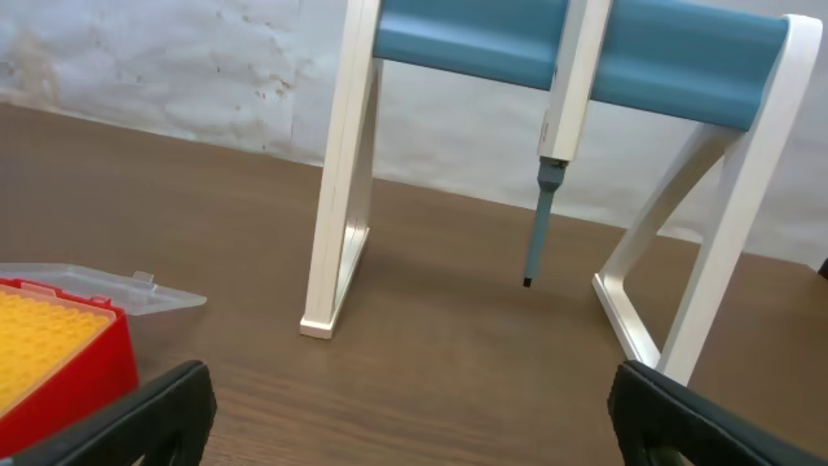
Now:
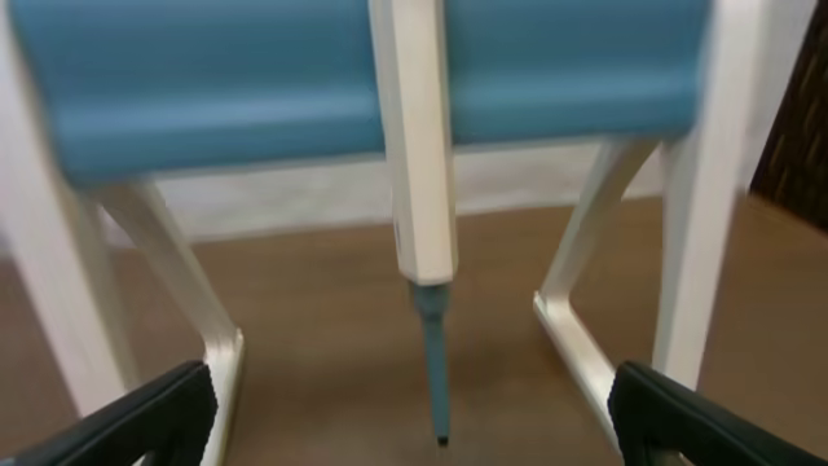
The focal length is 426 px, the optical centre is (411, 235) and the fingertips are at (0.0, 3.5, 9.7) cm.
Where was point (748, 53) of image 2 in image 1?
[800, 83]
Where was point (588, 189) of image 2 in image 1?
[658, 188]
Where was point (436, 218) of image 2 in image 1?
[576, 125]
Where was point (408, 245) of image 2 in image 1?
[552, 134]
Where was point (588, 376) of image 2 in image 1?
[626, 327]
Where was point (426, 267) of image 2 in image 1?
[559, 148]
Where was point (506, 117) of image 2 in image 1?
[630, 85]
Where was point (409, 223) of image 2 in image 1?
[558, 119]
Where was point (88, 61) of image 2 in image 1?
out of view
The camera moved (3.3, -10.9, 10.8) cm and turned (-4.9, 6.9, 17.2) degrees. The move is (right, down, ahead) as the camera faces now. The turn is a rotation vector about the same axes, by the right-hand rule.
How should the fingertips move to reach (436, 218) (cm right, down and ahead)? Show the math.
Match in image 1: (576, 125)
Lens distortion: small
With the camera's turn undone = (576, 125) rotated by (4.9, -6.9, -17.2) degrees = (480, 53)
Shift in y = 53 - 218 = -165 px
Pixels from centre = 53 - 235 = -182 px
Depth = (focal length × move down - pixels from centre × move ahead) / shift = (426 × (-10.9) - (-182) × 10.8) / (-165) = (-4643.4 - (-1965.6)) / (-165) = -2677.8 / (-165) = 16.2 cm
Right of the camera = (x - centre x) × depth / focal length = (436 - 411) × 16.2 / 426 = 1.0 cm
Down from the camera = (y - centre y) × depth / focal length = (218 - 235) × 16.2 / 426 = -0.6 cm
Offset = (right, down, depth) - fingertips = (1.0, -0.6, 16.2) - (0.0, 3.5, 9.7) = (1.0, -4.1, 6.5) cm
Between the fingers? no
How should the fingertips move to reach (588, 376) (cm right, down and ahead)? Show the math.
Match in image 1: (626, 327)
Lens distortion: small
With the camera's turn undone = (626, 327) rotated by (4.9, -6.9, -17.2) degrees = (575, 230)
Shift in y = 230 - 376 = -146 px
Pixels from centre = 230 - 235 = -5 px
Depth = (focal length × move down - pixels from centre × move ahead) / shift = (426 × (-10.9) - (-5) × 10.8) / (-146) = (-4643.4 - (-54)) / (-146) = -4589.4 / (-146) = 31.4 cm
Right of the camera = (x - centre x) × depth / focal length = (588 - 411) × 31.4 / 426 = 13.0 cm
Down from the camera = (y - centre y) × depth / focal length = (376 - 235) × 31.4 / 426 = 10.4 cm
Offset = (right, down, depth) - fingertips = (13.0, 10.4, 31.4) - (0.0, 3.5, 9.7) = (13.0, 6.9, 21.7) cm
Between the fingers? no
